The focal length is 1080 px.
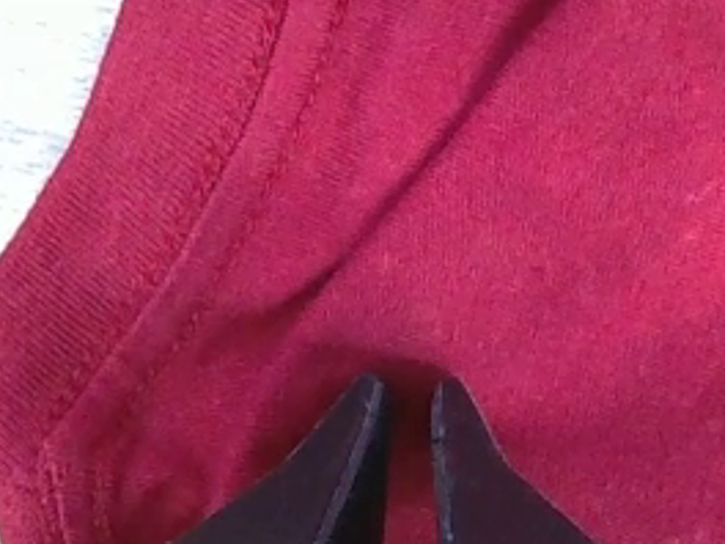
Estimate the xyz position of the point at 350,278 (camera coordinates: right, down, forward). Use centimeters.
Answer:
(-0.1, 0.1, 14.3)

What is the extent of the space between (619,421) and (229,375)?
0.055m

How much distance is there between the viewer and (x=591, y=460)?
0.153 meters

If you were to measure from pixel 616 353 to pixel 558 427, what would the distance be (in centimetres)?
1.3

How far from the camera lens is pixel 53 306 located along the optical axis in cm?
14.4

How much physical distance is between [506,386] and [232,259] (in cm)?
4.1

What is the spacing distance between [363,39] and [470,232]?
0.093ft

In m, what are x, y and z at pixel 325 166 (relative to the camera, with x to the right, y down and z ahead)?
(-0.005, -0.014, 0.141)

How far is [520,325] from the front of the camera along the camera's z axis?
0.146 metres

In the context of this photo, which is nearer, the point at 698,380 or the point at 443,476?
the point at 443,476

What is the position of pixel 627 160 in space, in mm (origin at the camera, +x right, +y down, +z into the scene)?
(35, -15, 141)

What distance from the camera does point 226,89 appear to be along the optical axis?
0.137 m

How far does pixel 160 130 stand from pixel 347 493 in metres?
0.056

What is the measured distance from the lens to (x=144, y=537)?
0.152 m

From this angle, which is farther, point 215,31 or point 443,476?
point 215,31

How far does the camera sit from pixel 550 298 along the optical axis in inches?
5.71

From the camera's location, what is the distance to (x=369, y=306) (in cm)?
14.4

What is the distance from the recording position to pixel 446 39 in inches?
5.45

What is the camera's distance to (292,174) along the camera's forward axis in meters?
0.141

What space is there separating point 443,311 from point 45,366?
0.053m

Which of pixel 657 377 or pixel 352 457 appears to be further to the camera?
pixel 657 377
